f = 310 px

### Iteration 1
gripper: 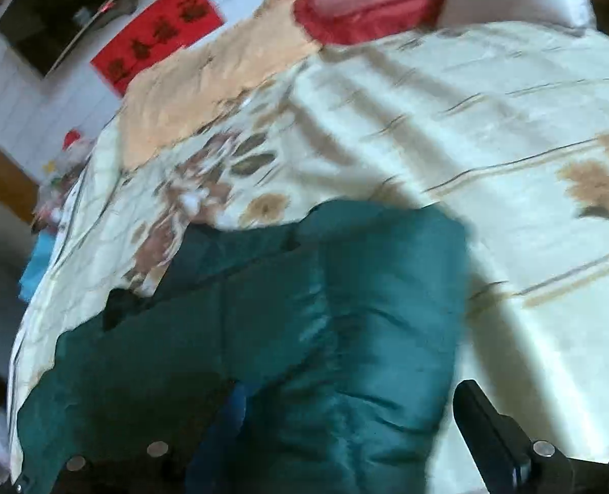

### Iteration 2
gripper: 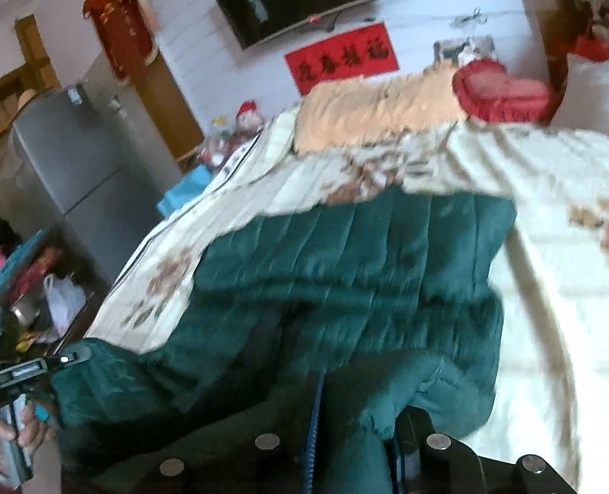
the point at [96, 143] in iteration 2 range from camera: 1593 mm.
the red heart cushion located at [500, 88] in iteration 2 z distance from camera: 799 mm.
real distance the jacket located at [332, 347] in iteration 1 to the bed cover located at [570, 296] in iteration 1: 129 mm.
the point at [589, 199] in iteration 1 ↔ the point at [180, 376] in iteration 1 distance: 261 mm.
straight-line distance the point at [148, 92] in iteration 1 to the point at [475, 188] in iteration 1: 978 mm.
